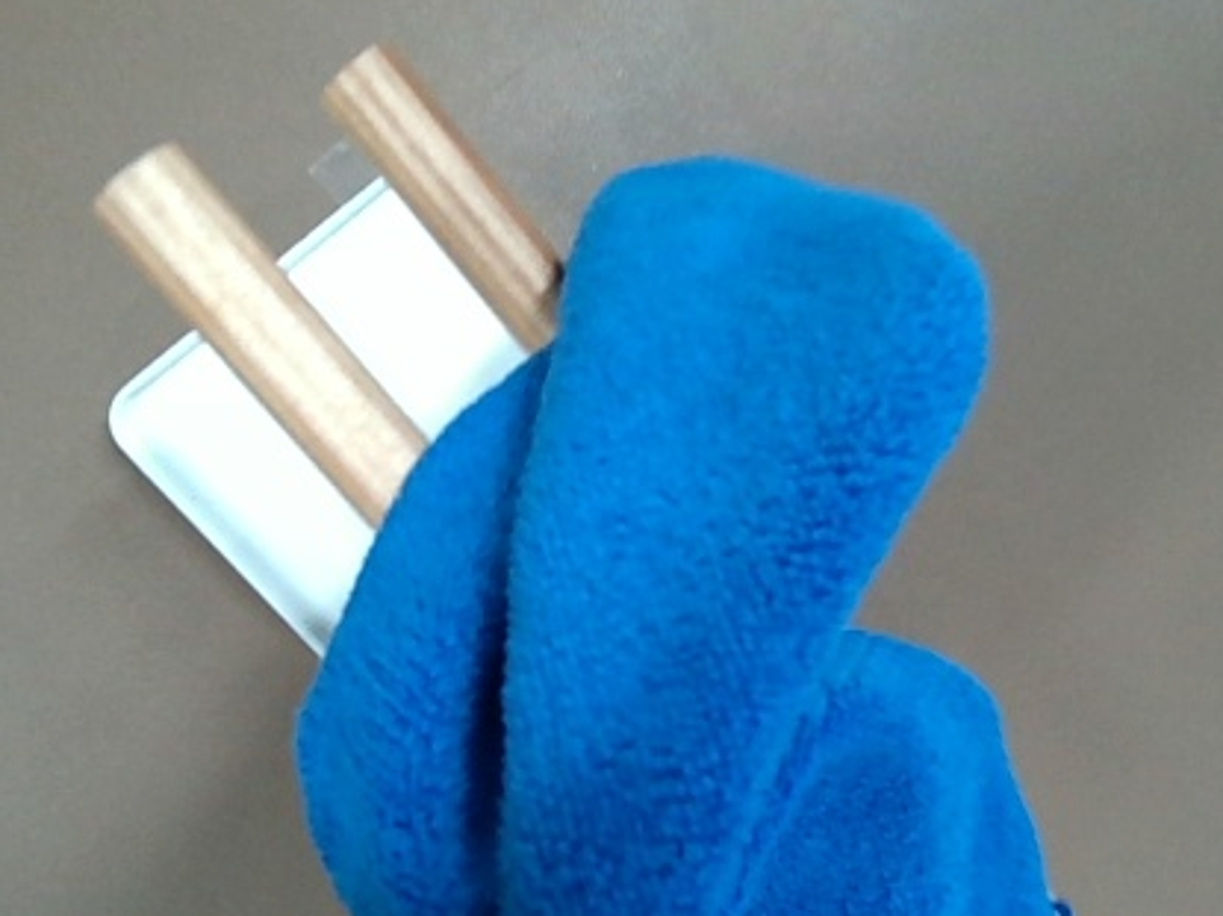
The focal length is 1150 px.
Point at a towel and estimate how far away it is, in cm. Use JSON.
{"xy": [691, 667], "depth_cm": 10.0}
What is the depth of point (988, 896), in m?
0.141
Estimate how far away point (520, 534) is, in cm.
10.6
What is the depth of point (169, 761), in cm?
28.2
